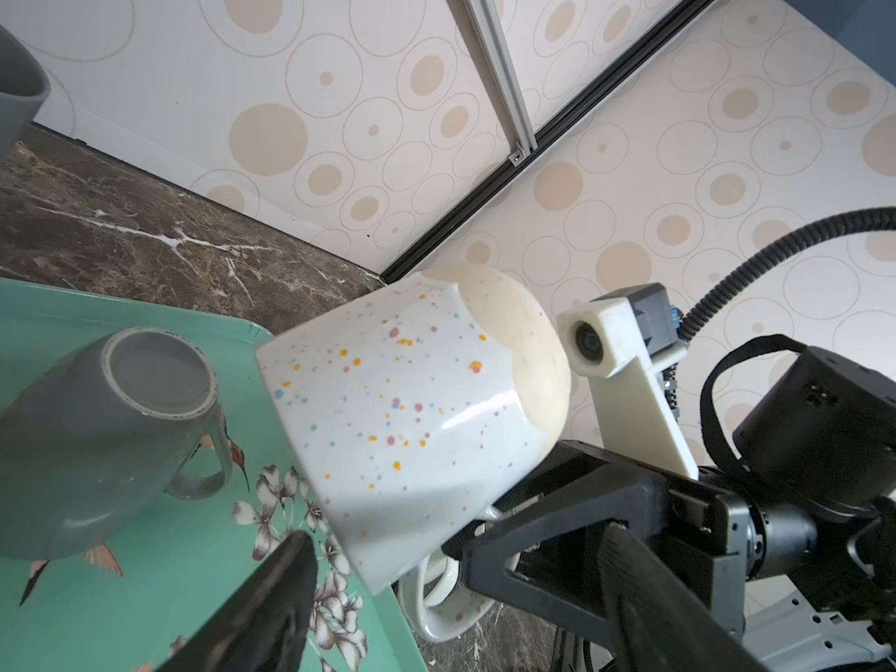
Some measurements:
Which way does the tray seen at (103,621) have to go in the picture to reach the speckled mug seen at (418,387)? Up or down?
Up
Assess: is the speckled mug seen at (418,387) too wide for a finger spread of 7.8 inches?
No
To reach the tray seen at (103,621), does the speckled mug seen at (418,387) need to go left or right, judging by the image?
Left
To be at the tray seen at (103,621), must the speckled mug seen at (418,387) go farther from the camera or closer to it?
Farther
